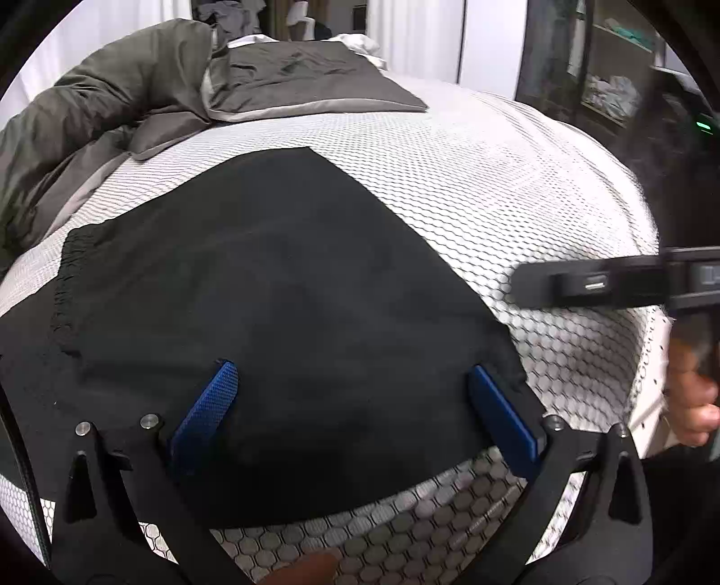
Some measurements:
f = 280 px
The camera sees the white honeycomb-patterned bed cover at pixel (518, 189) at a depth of 0.284m.
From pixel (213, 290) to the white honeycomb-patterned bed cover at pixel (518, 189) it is 0.339m.
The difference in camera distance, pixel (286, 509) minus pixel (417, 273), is -0.075m.
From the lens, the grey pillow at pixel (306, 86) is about 0.531m away.
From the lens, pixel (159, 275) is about 0.161m away.
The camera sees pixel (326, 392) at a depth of 0.117m.
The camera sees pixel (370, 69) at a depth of 0.716m.
